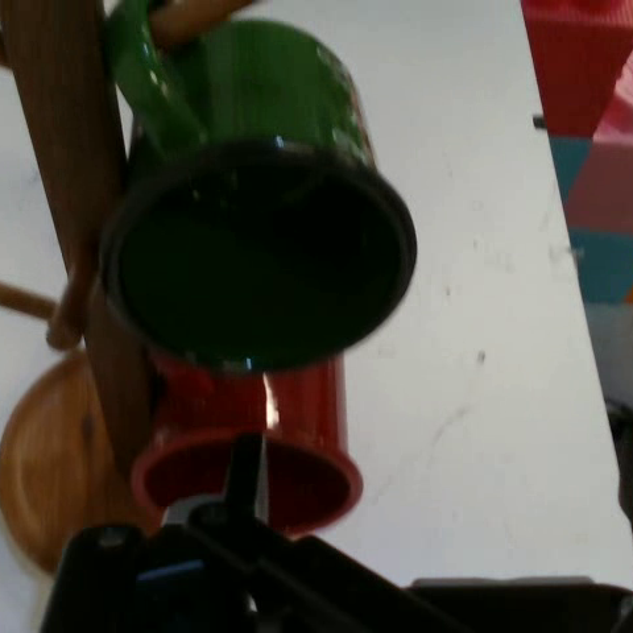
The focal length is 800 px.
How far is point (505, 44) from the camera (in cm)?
64.3
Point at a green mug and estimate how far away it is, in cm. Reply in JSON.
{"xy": [260, 247], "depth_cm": 28.0}
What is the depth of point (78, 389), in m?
0.436
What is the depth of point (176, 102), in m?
0.206
